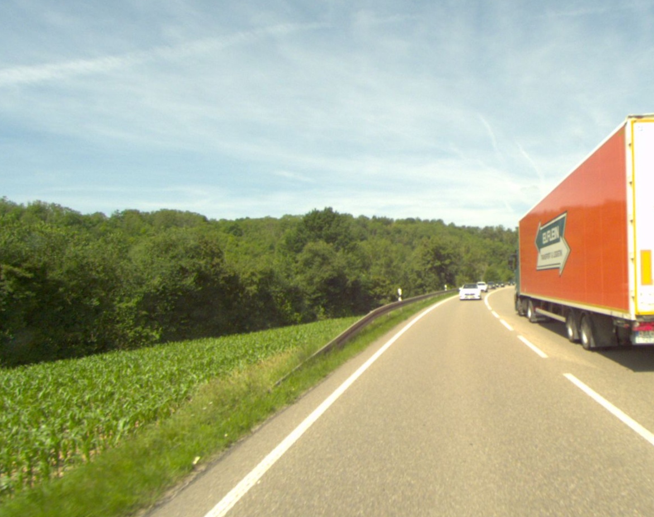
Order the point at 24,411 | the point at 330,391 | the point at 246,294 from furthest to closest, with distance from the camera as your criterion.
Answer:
1. the point at 246,294
2. the point at 24,411
3. the point at 330,391

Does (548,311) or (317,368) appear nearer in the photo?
(317,368)

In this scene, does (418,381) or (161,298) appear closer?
(418,381)

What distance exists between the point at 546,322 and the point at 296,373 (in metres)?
10.0

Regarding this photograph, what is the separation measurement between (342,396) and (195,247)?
39.6 meters

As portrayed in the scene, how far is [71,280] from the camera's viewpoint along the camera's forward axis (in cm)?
4348

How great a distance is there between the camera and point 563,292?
1153cm

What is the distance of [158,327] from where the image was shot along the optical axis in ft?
150

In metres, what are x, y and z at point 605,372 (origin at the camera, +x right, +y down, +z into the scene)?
(4.96, 2.01, 8.08)

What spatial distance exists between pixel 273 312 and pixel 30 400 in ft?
122

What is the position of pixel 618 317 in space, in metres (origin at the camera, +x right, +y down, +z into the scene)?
(4.88, 0.97, 7.59)

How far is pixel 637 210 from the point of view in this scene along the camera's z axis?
660cm

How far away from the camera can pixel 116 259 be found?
1701 inches

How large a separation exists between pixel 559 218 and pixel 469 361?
15.3 feet

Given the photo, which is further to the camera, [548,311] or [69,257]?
[69,257]

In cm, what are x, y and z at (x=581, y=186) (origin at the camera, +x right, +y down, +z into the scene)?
(532, -152, 975)

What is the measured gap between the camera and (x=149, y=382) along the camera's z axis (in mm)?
16253

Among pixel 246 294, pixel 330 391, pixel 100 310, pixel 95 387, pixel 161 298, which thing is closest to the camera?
pixel 330 391

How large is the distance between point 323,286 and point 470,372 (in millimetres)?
50260

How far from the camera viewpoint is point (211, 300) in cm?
4806

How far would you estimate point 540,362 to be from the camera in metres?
9.55

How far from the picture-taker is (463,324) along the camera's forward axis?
1863 cm

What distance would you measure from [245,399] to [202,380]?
8.64 m
